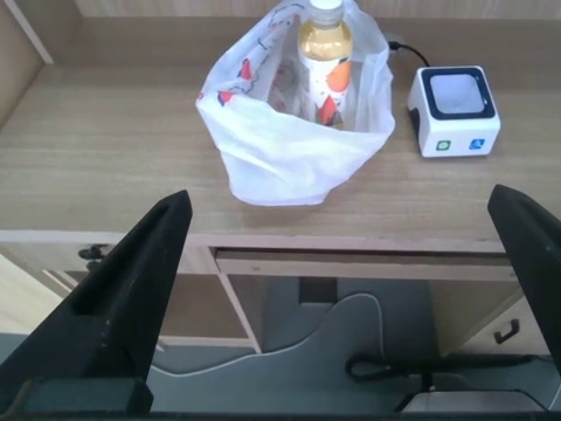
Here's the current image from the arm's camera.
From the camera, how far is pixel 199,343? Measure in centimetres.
107 cm

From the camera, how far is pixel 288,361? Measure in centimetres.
106 cm

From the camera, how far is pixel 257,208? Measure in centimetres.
49 cm

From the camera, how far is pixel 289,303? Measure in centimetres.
115 cm

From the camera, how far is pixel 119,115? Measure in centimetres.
60 cm

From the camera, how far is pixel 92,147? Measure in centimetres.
56 cm

